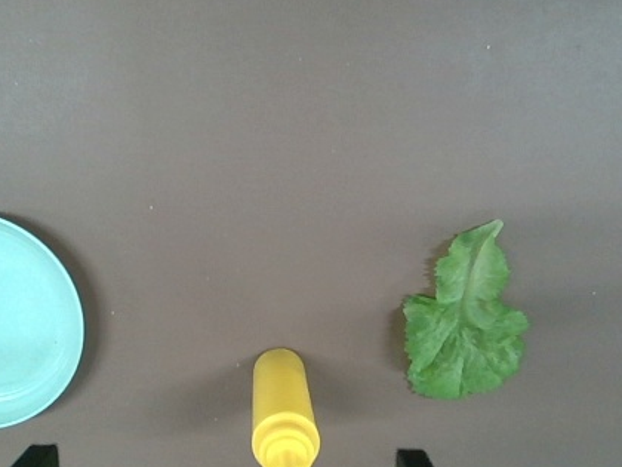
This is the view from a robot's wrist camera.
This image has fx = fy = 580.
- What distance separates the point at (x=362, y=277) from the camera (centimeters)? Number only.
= 52.2
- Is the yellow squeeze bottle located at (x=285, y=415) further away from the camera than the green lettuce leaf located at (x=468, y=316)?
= no
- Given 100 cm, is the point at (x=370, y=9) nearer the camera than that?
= yes
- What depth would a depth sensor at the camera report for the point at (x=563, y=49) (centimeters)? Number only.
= 50.5
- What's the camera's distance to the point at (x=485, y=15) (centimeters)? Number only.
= 49.4
